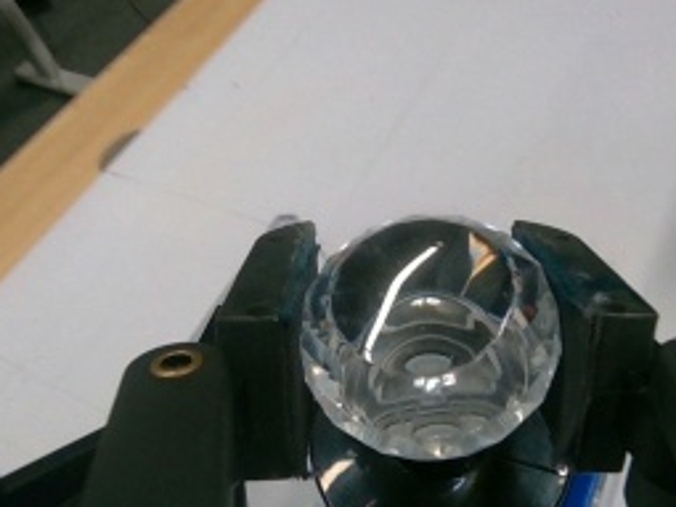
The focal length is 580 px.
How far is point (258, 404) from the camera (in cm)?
8.4
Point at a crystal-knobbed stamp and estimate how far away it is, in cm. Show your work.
Location: (428, 341)
Edge pixels: (430, 218), (430, 460)
Apparent size = 460 − 218 = 242 px
Actual size ≈ 4.1 cm
Distance from the camera = focal length × actual size ÷ apparent size = 580 × 4.1 ÷ 242 = 9.8 cm
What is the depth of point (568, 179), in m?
0.292
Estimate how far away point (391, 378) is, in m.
0.085
